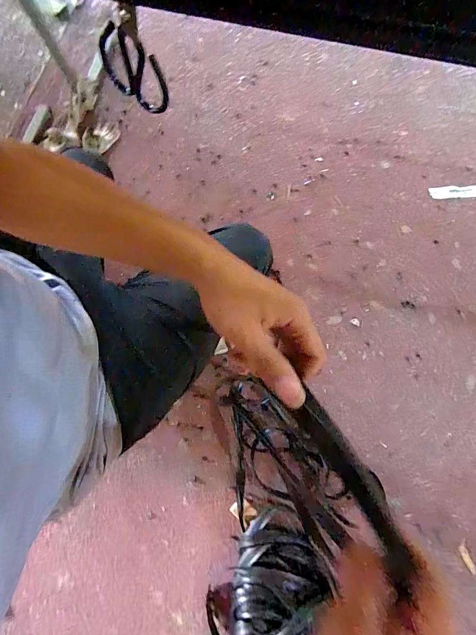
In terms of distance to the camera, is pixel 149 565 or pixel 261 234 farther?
pixel 149 565

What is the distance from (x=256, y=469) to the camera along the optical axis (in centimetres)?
103.5

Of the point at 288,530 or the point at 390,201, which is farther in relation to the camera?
the point at 390,201

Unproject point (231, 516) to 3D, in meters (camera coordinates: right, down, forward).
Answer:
(-0.030, 0.551, 1.014)

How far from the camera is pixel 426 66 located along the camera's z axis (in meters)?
1.219

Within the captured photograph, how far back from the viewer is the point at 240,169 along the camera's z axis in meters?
1.122

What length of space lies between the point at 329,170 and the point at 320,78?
40.8 cm

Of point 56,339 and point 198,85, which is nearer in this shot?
point 56,339

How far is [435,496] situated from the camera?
109.4 centimetres

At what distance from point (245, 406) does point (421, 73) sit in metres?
1.433

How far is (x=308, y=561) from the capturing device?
36.92 inches

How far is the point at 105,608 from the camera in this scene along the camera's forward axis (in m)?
0.990

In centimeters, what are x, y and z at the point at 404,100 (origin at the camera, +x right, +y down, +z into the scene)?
(62.7, -83.2, 117.6)

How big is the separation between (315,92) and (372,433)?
122.6 cm

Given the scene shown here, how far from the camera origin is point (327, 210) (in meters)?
1.112

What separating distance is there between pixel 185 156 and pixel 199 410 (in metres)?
0.892

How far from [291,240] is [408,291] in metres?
0.412

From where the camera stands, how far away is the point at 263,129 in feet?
3.712

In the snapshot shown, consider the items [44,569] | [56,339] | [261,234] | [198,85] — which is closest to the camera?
[56,339]

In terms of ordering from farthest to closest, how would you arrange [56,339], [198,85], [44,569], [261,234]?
[198,85] → [44,569] → [261,234] → [56,339]

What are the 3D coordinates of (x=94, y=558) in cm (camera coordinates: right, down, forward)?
(-42.1, 67.6, 99.1)

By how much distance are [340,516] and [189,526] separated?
16.41 inches

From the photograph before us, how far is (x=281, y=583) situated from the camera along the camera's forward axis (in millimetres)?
932
